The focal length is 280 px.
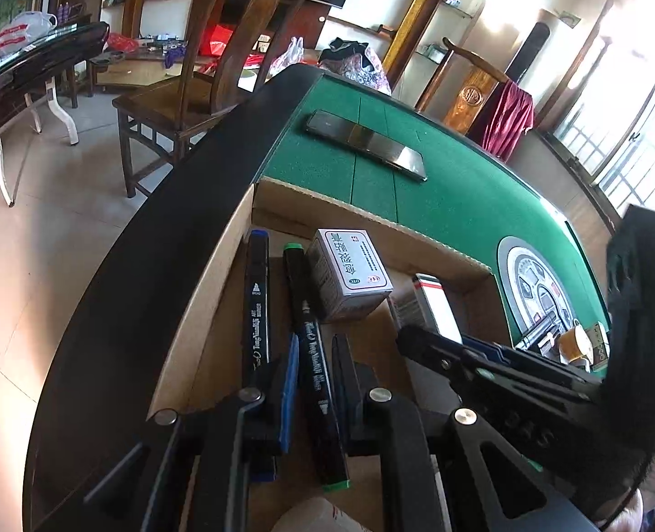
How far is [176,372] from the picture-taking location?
0.10 meters

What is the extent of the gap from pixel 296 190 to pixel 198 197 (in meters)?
0.08

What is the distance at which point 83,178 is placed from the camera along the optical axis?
931 mm

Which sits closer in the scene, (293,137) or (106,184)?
(293,137)

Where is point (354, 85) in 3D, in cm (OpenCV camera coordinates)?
(5.9, -35.7, 47.2)

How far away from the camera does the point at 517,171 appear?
5.177 ft

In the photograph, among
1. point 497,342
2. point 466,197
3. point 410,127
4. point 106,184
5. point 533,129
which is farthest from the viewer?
point 533,129

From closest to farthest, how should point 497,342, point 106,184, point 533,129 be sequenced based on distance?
point 497,342 → point 106,184 → point 533,129

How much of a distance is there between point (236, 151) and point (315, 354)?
0.19 m

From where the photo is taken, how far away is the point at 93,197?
907 millimetres

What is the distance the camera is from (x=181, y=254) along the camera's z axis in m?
0.16

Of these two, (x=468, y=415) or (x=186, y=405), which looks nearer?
(x=468, y=415)

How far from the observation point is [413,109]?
20.01 inches

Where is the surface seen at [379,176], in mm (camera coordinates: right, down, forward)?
(58, -98, 292)

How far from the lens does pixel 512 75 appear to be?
1.21 m

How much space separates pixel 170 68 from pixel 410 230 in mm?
2064

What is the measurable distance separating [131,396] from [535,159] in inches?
86.04

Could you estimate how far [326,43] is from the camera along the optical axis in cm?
155.0

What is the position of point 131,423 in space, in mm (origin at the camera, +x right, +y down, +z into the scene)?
(-93, 76, 94)

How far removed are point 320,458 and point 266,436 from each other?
5.9cm

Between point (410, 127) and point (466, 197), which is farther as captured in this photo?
point (410, 127)

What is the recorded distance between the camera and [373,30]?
1442mm

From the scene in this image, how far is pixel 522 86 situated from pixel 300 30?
5.170 ft
